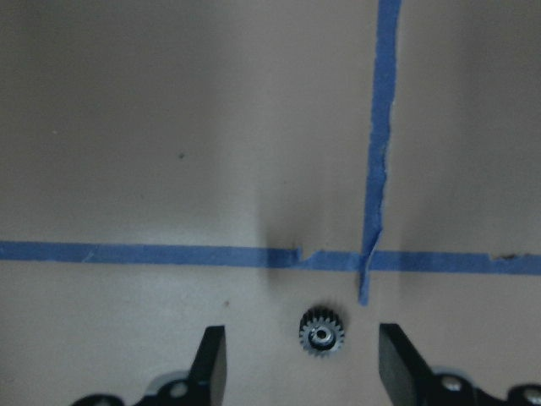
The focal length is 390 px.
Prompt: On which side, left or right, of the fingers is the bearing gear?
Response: right

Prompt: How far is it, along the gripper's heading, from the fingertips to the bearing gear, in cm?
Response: 3.1 centimetres

